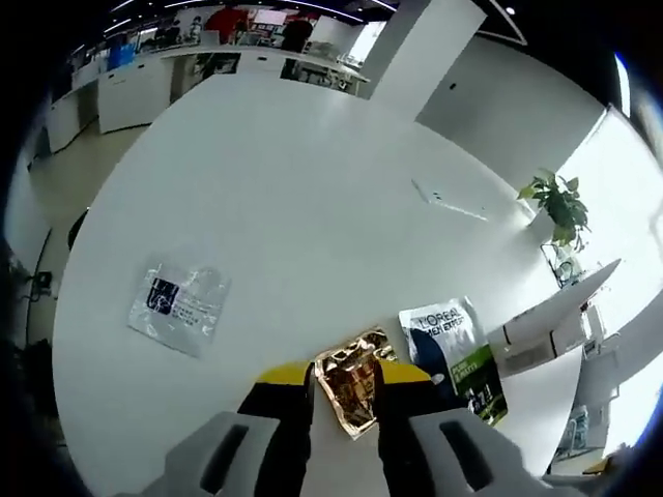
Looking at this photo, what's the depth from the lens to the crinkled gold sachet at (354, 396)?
123 millimeters
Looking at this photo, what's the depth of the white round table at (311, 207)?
206 millimeters
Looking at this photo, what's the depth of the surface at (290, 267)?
162 millimeters
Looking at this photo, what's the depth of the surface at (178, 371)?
91 millimeters
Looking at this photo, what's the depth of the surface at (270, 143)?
247 millimeters
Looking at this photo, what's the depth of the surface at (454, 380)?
154 millimeters
